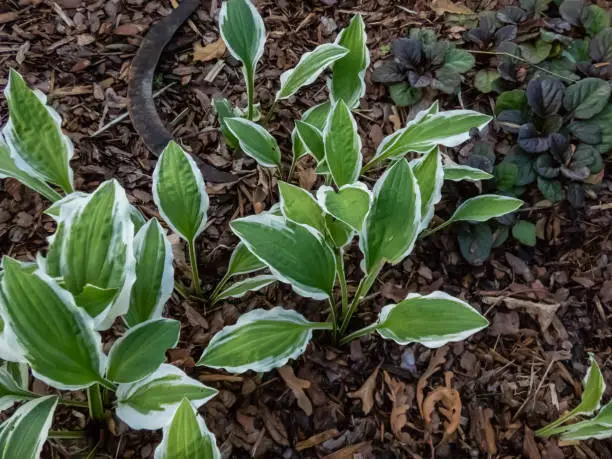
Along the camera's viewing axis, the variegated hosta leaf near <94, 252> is 821 mm out.
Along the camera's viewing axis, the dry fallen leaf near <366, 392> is 997 mm out.
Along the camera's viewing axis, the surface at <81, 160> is 1136 mm out.
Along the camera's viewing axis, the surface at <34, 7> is 1260 mm out.
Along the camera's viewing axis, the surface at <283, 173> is 1147 mm out.
